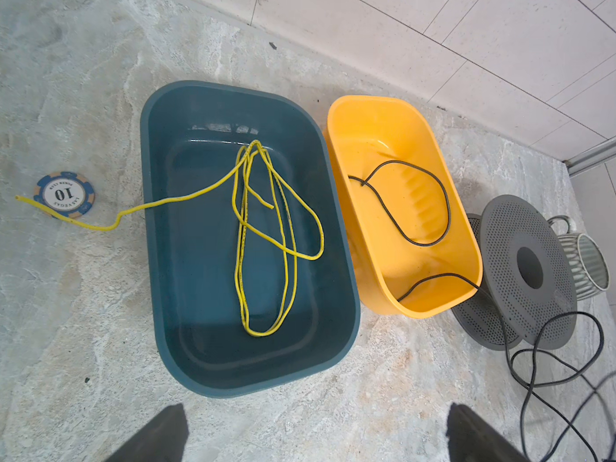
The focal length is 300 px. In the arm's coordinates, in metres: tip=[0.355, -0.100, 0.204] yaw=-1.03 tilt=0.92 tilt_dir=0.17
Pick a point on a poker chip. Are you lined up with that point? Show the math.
Poker chip: at (63, 191)
Going straight down, the gripper lands at: (231, 397)
Error right in the image ≈ -0.140 m
Error up in the image ≈ 0.148 m
Image right, in the arm's axes = (cos(yaw), sin(yaw)) = (cos(-1.03), sin(-1.03)) = (0.515, -0.857)
Image up, in the arm's axes = (-sin(yaw), cos(yaw)) = (0.857, 0.515)
Move = error right × image right + error up × image up = -0.140 × (0.515, -0.857) + 0.148 × (0.857, 0.515) = (0.055, 0.196) m
Goal = tip + move = (0.355, -0.100) + (0.055, 0.196) = (0.410, 0.096) m
Distance to move = √(0.055² + 0.196²) = 0.204 m
Lined up (within 0.02 m)? 0.204 ≥ 0.02, so no
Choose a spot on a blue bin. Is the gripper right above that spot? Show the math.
Blue bin: at (202, 119)
Going straight down, the gripper lands at: (231, 397)
Error right in the image ≈ -0.045 m
Error up in the image ≈ 0.230 m
Image right, in the arm's axes = (cos(yaw), sin(yaw)) = (cos(-1.03), sin(-1.03)) = (0.515, -0.857)
Image up, in the arm's axes = (-sin(yaw), cos(yaw)) = (0.857, 0.515)
Move = error right × image right + error up × image up = -0.045 × (0.515, -0.857) + 0.230 × (0.857, 0.515) = (0.174, 0.157) m
Goal = tip + move = (0.355, -0.100) + (0.174, 0.157) = (0.529, 0.057) m
Distance to move = √(0.174² + 0.157²) = 0.234 m
Lined up (within 0.02 m)? 0.234 ≥ 0.02, so no
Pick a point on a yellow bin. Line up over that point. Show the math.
Yellow bin: at (379, 130)
Going straight down, the gripper lands at: (231, 397)
Error right in the image ≈ 0.181 m
Error up in the image ≈ 0.310 m
Image right, in the arm's axes = (cos(yaw), sin(yaw)) = (cos(-1.03), sin(-1.03)) = (0.515, -0.857)
Image up, in the arm's axes = (-sin(yaw), cos(yaw)) = (0.857, 0.515)
Move = error right × image right + error up × image up = 0.181 × (0.515, -0.857) + 0.310 × (0.857, 0.515) = (0.359, 0.005) m
Goal = tip + move = (0.355, -0.100) + (0.359, 0.005) = (0.714, -0.095) m
Distance to move = √(0.359² + 0.005²) = 0.359 m
Already lined up (within 0.02 m)? 0.359 ≥ 0.02, so no
